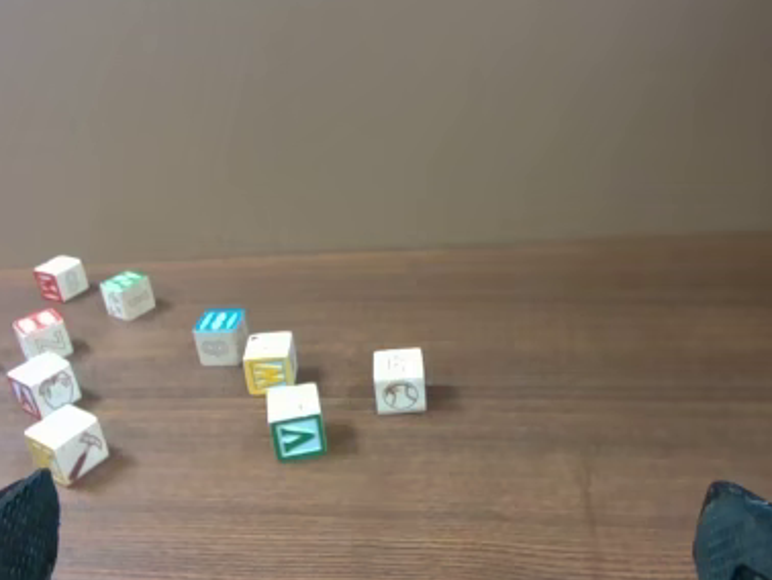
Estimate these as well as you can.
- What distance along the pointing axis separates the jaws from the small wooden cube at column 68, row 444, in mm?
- ~221 millimeters.
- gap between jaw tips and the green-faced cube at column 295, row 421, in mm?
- ~283 millimeters.
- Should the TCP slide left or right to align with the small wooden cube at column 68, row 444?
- Left.
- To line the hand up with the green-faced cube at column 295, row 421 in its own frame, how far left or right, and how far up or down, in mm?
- 48 millimeters left, then 159 millimeters down.
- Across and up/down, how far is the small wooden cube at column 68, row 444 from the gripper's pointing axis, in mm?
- 174 millimeters left, then 170 millimeters down.
